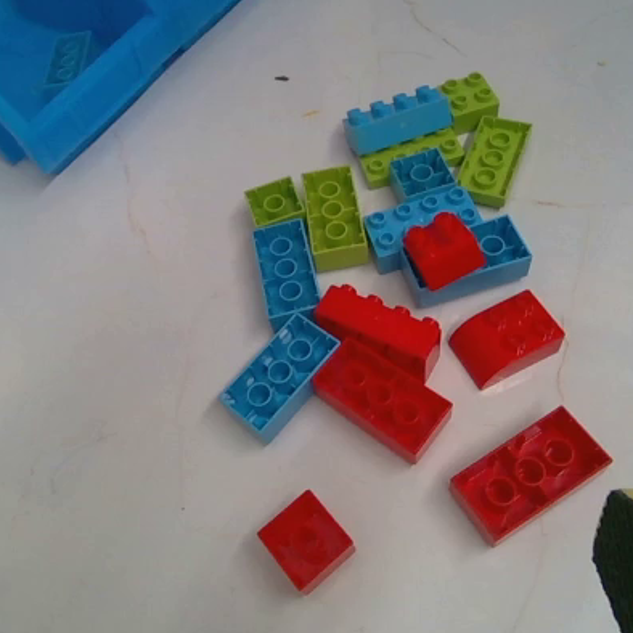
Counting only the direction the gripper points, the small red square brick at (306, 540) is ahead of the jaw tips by 0.136 metres.
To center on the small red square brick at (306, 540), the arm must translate right.
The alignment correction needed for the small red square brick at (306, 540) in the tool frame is 0.014 metres right and 0.152 metres down.
